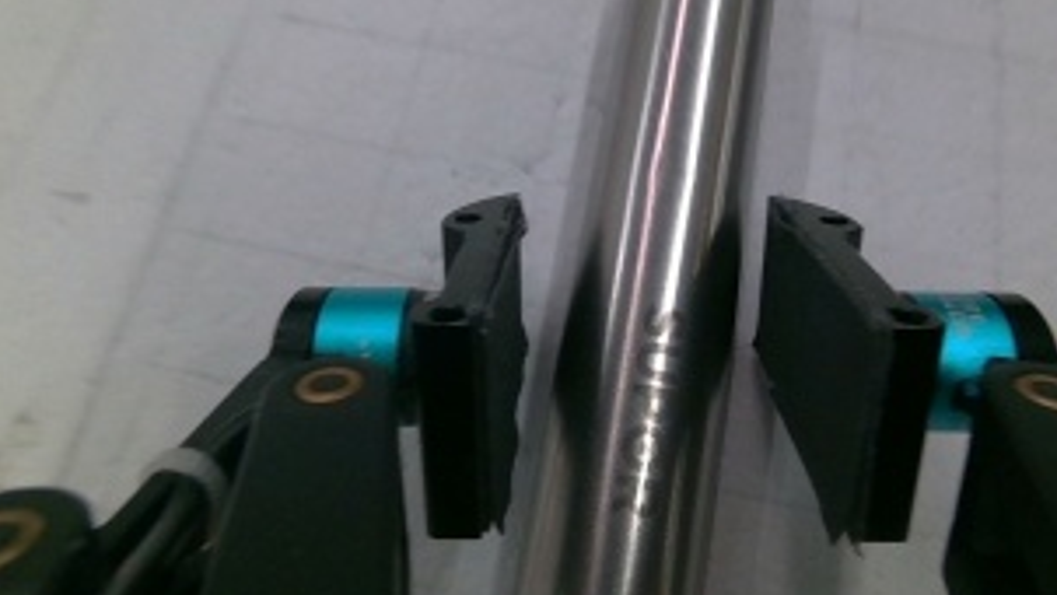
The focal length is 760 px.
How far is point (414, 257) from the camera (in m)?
0.114
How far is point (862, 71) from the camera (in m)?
0.127
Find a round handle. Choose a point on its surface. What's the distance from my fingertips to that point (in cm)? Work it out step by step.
Where the fingertips would meet: pixel (635, 274), depth ~ 11.4 cm
Round handle: pixel (652, 313), depth ~ 8.6 cm
Forward = object depth - fingertip depth = 8.6 - 11.4 = -2.8 cm
Right of the fingertips ~ 0.0 cm
Down from the fingertips ~ 0.3 cm
Distance = sqrt(forward**2 + right**2 + down**2) = sqrt((-2.8)**2 + 0.0**2 + 0.3**2) = 2.8 cm
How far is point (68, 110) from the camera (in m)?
0.120
